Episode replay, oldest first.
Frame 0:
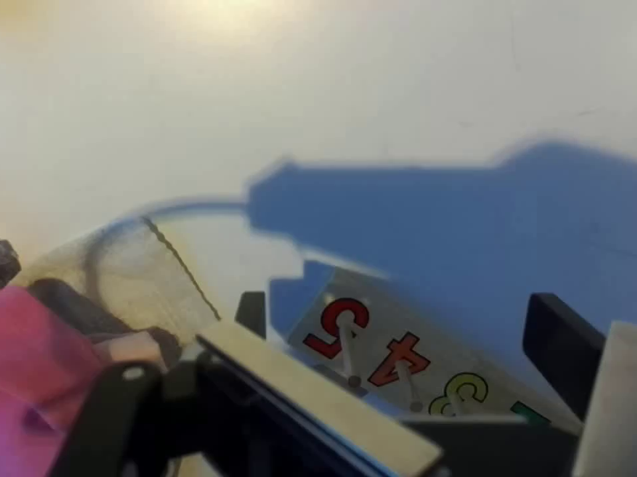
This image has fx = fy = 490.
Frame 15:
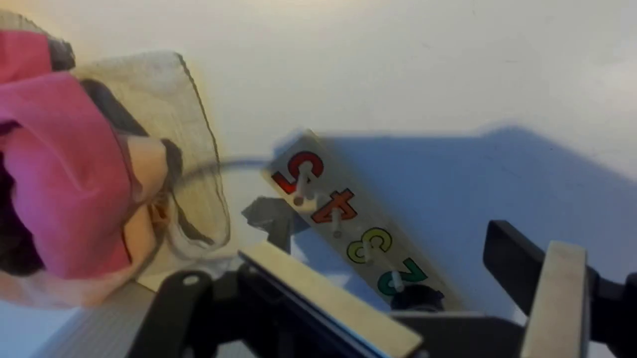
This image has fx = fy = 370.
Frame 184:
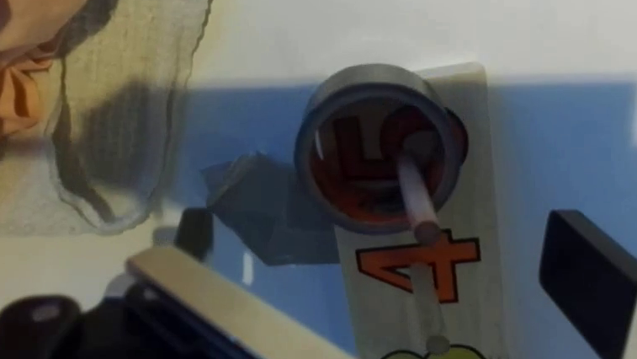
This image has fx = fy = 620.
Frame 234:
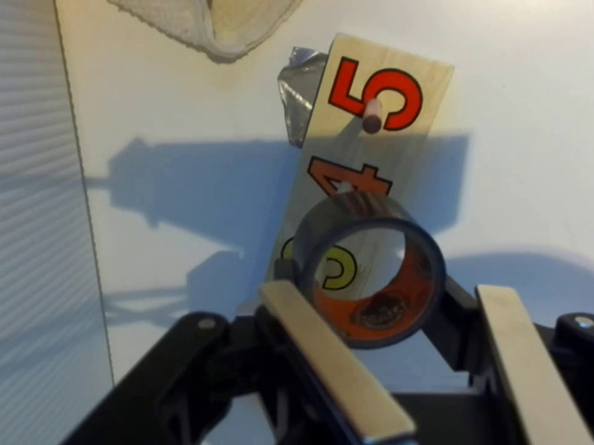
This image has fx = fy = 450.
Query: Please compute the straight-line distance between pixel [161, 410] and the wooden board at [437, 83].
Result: 6.9 inches
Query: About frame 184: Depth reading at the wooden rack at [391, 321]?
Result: 9.0 inches
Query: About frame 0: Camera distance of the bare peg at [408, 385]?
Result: 11.7 inches
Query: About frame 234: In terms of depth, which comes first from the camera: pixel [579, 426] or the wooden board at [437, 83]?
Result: Pixel [579, 426]
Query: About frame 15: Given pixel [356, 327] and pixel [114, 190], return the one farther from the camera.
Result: Pixel [114, 190]
